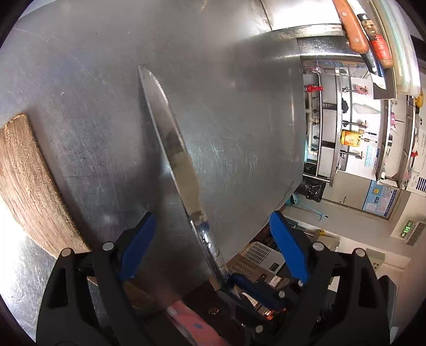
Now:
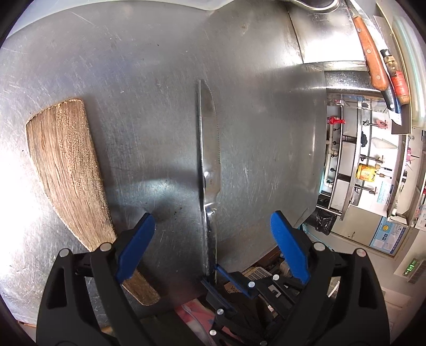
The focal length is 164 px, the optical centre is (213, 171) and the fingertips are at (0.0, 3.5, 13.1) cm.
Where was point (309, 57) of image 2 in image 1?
[278, 24]
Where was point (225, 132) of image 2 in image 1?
[183, 113]
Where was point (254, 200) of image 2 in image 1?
[232, 182]
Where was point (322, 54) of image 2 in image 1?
[293, 19]
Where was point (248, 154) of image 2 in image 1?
[216, 134]
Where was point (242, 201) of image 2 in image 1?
[218, 185]
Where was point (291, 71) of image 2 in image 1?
[258, 40]
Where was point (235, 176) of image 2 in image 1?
[205, 160]
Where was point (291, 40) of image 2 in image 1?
[256, 8]
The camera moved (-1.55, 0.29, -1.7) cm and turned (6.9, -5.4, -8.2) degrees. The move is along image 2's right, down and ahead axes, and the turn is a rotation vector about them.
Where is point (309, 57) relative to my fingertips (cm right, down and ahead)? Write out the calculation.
Match in image 1: (278, 24)
Lens distortion: too large to triangulate
Depth by eye: about 17.9 cm
Right of the camera: about 15.2 cm
Down from the camera: about -18.0 cm
Offset = (right, down, depth) - fingertips = (15.2, -18.0, 17.9) - (0.0, 3.5, 13.1) = (15.2, -21.5, 4.8) cm
Between the fingers? no
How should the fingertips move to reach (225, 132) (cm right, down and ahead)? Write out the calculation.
Match in image 1: (183, 113)
Lens distortion: small
Corrected for the turn = (183, 113) rotated by (-6.9, 5.4, 8.2) degrees = (206, 132)
Shift in x = 206 - 225 = -19 px
Pixels from centre = 206 - 213 = -7 px
Depth = (focal length * move right - pixels from centre * move ahead) / shift = (164 * (-1.55) - (-7) * (-1.7)) / (-19) = (-254.2 - 11.9) / (-19) = -266.1 / (-19) = 14.0 cm
Right of the camera = (x - centre x) * depth / focal length = (225 - 213) * 14.0 / 164 = 1.0 cm
Down from the camera = (y - centre y) * depth / focal length = (132 - 171) * 14.0 / 164 = -3.3 cm
Offset = (right, down, depth) - fingertips = (1.0, -3.3, 14.0) - (0.0, 3.5, 13.1) = (1.0, -6.8, 0.9) cm
Between the fingers? no
